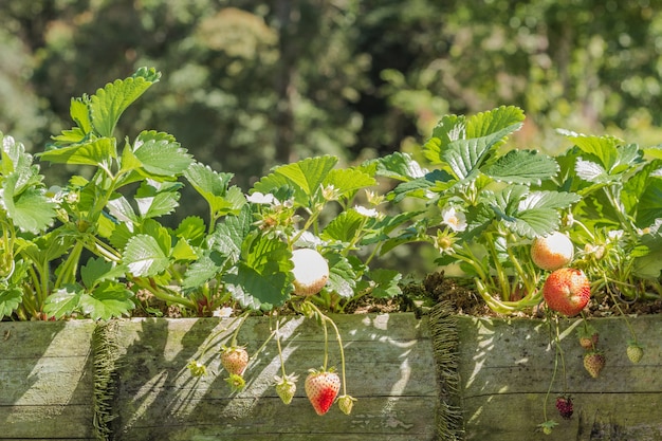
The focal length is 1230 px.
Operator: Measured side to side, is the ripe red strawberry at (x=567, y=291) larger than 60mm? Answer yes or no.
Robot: No.
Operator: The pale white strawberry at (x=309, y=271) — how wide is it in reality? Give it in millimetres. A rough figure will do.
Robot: 27mm.
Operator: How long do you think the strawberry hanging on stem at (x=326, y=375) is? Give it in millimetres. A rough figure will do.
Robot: 78mm.
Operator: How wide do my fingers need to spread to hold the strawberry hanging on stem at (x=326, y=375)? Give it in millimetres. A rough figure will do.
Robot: 29mm.
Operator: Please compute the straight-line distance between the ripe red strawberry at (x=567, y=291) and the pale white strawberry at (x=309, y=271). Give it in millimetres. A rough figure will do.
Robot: 196mm.
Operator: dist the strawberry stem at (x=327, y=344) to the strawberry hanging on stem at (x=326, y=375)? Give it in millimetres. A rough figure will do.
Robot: 40mm.
